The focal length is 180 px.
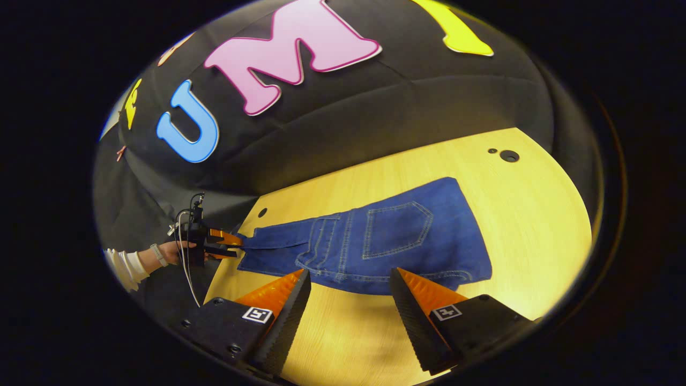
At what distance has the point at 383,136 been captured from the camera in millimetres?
406

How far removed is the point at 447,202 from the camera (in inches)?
10.14

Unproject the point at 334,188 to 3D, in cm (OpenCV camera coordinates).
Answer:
(-2.9, -2.9, 50.8)

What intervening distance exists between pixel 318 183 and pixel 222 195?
0.470 metres

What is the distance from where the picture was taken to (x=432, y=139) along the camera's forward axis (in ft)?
1.261

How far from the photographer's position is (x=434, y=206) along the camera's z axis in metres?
0.267

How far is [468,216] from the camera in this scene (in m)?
0.218

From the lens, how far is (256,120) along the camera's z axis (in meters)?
0.376

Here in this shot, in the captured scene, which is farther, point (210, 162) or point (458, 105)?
point (210, 162)

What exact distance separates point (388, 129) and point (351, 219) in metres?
0.261

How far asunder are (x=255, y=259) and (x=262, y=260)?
0.038 meters

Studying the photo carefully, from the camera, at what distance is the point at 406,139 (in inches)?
15.79

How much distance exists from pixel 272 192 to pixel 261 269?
0.399 meters

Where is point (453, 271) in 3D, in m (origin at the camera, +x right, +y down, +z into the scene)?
(0.145, 0.111, 0.172)

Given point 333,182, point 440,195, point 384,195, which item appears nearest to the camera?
point 440,195

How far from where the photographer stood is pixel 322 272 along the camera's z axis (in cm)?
28.8

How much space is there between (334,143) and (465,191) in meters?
0.349

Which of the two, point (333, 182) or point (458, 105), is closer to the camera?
point (458, 105)

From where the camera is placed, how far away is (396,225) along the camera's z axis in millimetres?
282

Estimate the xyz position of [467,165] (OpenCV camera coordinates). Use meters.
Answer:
(0.286, -0.082, 0.314)

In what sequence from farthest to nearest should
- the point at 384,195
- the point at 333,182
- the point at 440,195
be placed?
the point at 333,182 > the point at 384,195 > the point at 440,195

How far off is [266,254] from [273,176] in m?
0.299

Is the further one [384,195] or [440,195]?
[384,195]
